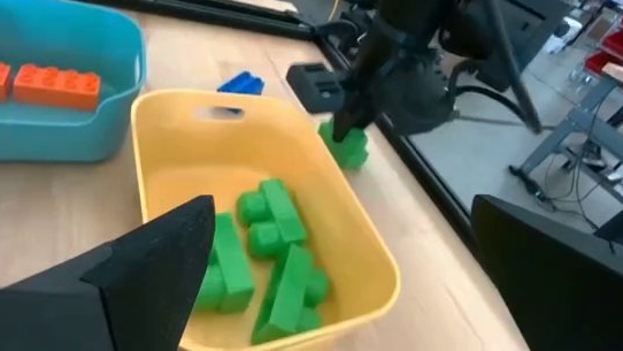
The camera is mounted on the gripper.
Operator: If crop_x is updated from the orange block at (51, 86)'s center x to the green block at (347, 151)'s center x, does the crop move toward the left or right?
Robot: Right
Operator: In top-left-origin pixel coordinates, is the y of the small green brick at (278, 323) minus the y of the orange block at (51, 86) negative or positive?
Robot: Positive
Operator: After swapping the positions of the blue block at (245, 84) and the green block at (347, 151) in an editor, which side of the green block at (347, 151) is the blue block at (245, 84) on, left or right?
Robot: Right
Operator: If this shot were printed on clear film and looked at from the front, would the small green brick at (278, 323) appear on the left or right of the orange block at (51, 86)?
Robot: Right
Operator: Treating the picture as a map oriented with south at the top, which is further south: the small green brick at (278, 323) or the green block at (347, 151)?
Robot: The green block
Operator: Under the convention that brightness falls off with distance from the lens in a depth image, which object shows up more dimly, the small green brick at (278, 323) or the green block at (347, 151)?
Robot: The green block
